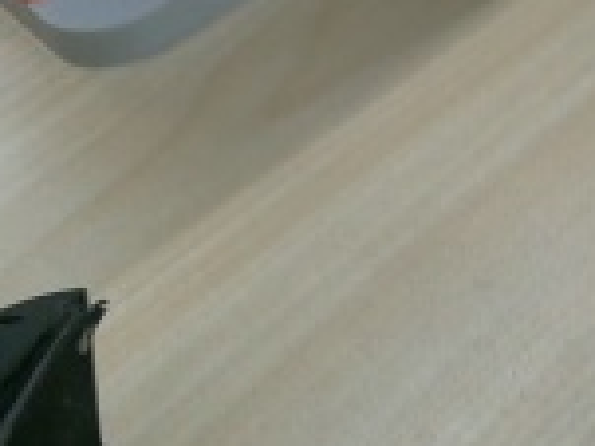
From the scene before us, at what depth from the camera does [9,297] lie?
0.185 m

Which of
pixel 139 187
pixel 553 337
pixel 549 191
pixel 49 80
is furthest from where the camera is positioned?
pixel 49 80

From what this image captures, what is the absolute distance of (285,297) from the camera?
0.562ft

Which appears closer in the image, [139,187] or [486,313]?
[486,313]

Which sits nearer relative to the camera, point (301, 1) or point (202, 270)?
point (202, 270)

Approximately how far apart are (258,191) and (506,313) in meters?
0.063

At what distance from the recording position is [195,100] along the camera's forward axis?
0.705 ft

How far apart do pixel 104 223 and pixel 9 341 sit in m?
0.112

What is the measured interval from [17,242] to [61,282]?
0.018 m

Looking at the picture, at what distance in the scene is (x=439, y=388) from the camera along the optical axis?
152mm

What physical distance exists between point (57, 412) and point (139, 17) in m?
0.159

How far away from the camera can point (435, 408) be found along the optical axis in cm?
14.9

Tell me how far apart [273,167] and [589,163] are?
69 mm

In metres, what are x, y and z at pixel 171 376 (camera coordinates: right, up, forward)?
(-0.024, -0.030, 0.164)

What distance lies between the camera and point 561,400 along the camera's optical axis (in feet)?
0.477

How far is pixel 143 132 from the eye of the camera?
211 mm

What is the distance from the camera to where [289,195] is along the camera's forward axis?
0.189 metres

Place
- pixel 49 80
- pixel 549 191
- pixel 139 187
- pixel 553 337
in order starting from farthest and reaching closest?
pixel 49 80
pixel 139 187
pixel 549 191
pixel 553 337

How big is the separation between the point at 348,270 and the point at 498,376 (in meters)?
0.038

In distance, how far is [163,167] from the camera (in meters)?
0.202

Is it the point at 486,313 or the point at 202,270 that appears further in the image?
the point at 202,270

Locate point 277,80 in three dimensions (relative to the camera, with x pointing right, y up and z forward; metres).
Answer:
(-0.005, 0.035, 0.214)

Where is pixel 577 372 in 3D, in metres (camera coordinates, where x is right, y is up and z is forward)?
(0.050, -0.027, 0.148)
